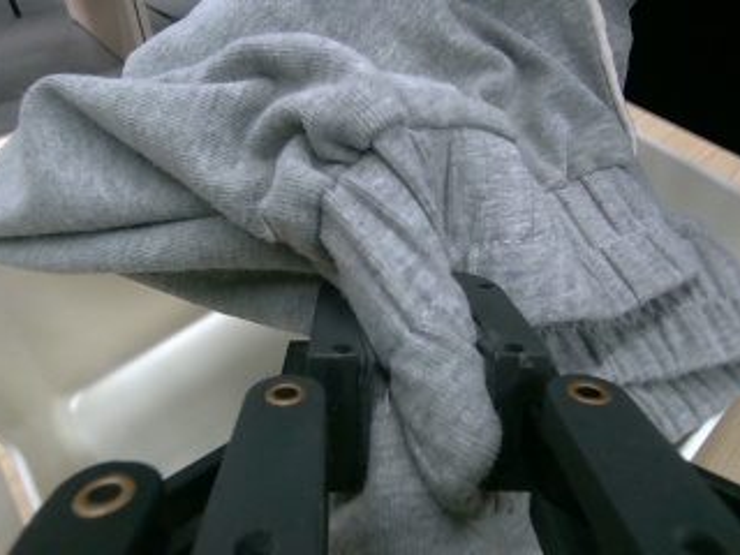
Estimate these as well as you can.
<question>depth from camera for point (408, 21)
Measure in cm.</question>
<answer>16.0 centimetres</answer>
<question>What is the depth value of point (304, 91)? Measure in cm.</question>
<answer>10.3 centimetres</answer>
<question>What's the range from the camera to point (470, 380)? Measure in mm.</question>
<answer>81 millimetres</answer>
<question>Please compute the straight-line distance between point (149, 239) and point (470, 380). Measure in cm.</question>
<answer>8.6 centimetres</answer>
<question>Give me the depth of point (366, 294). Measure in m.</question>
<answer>0.090 metres</answer>
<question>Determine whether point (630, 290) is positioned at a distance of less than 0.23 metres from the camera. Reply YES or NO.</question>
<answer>YES</answer>
